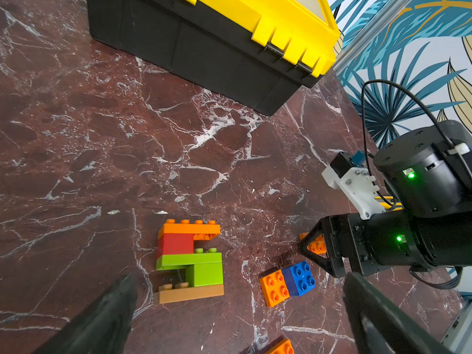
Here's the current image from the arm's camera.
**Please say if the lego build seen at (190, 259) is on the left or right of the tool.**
Left

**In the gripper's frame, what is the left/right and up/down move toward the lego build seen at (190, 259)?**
Left: 49 millimeters, then down: 95 millimeters

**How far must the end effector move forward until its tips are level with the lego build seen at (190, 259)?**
About 92 millimeters

